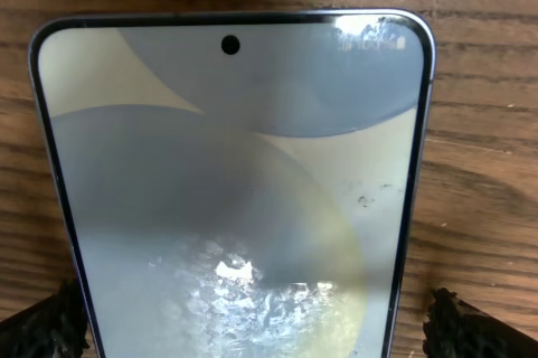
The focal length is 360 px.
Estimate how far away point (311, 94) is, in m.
0.074
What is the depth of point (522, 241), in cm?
9.3
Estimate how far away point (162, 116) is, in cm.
7.5
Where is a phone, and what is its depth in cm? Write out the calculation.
Pixel: (233, 121)
Edges: (61, 201), (413, 195)
Size in the image = √((413 - 61)² + (201 - 195)²) = 352 px
True size ≈ 8.1 cm
Distance = focal length × true size / size in the image = 360 × 8.1 / 352 = 8.3 cm
